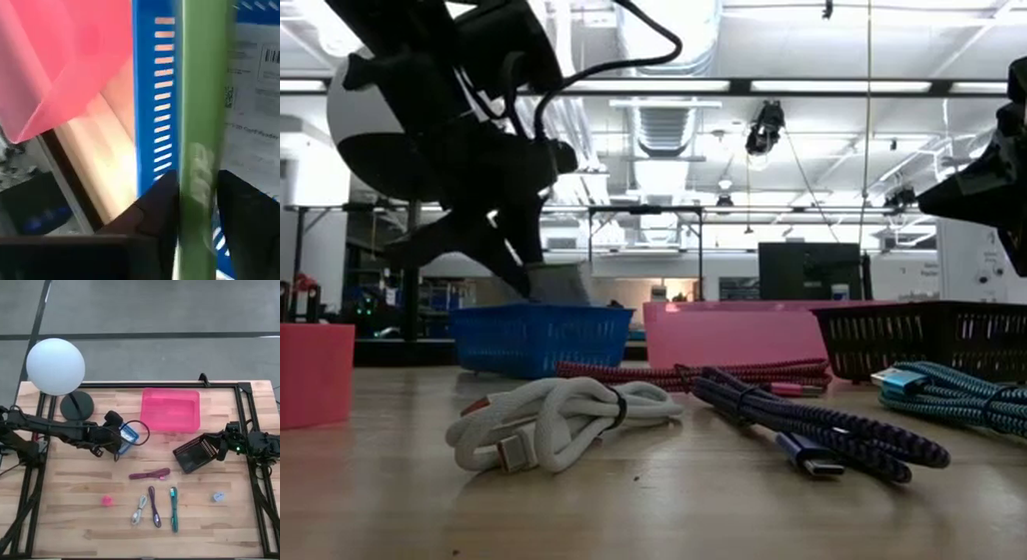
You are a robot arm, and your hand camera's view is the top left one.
**Tell me whether the blue basket seen at 156,92 is left or right of the end effector.
[1] left [2] right**
[1]

**How big is the gap between the gripper tips and the green strip seen at 199,108?
[1] 7mm [2] 13mm [3] 24mm [4] 44mm**
[4]

